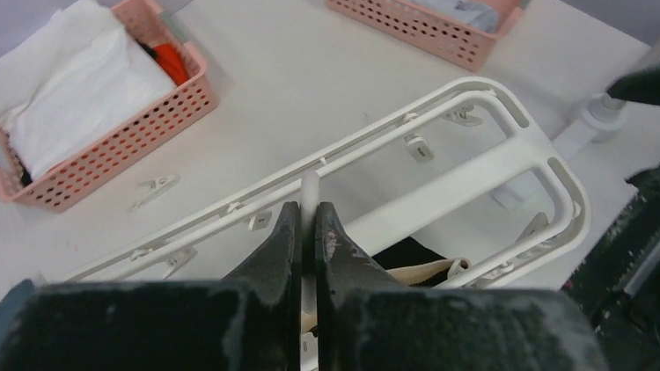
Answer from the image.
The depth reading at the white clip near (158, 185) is 19.9 inches.
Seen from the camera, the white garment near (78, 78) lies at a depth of 21.0 inches.
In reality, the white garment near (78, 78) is 8.2 inches wide.
